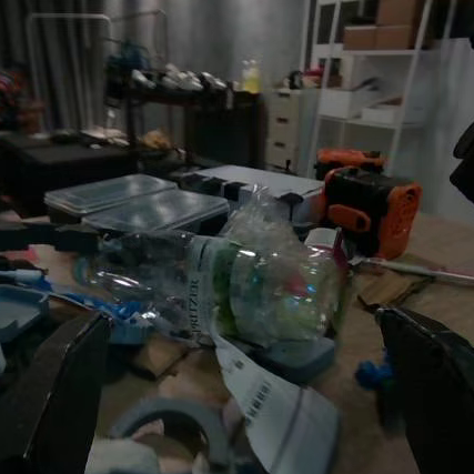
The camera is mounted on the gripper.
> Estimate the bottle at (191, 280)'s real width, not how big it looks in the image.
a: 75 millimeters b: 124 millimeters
a: 75 millimeters
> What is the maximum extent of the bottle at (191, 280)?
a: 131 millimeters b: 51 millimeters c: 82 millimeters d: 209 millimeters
d: 209 millimeters
